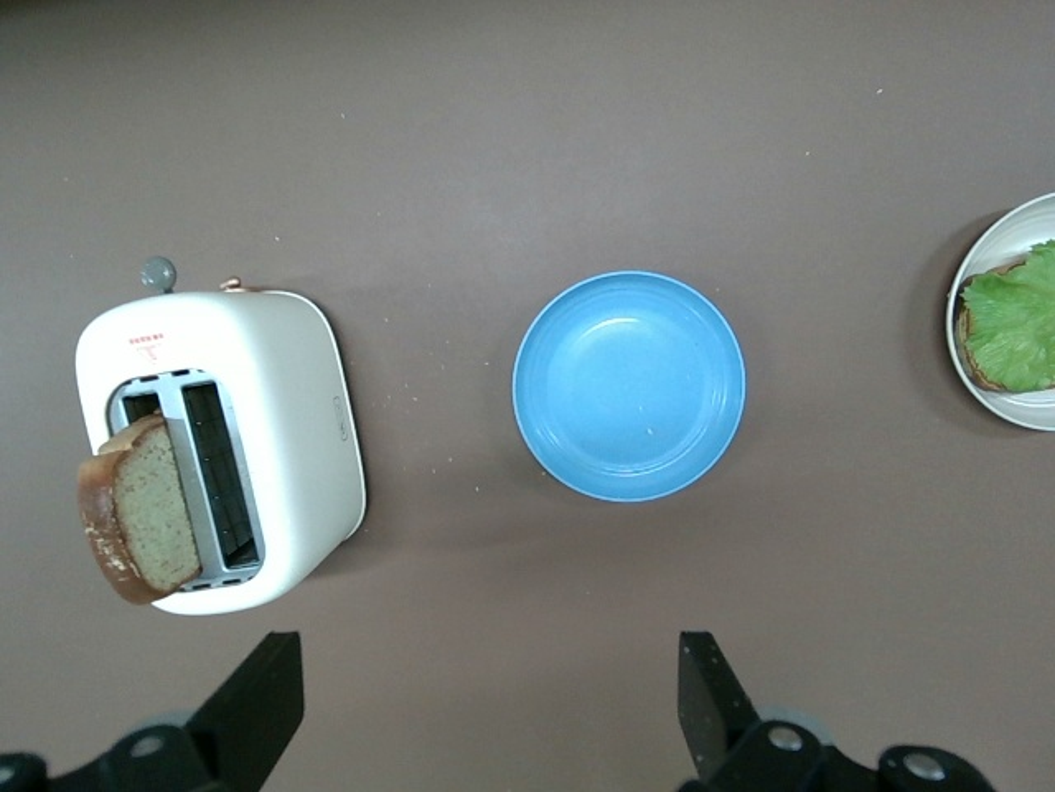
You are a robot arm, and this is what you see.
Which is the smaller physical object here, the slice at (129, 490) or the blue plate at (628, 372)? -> slice
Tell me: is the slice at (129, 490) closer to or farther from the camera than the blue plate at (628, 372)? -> closer
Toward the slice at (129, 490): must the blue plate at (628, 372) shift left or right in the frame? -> left
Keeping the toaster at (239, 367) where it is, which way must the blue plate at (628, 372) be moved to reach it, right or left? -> left
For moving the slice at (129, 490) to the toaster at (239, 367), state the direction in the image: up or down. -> up
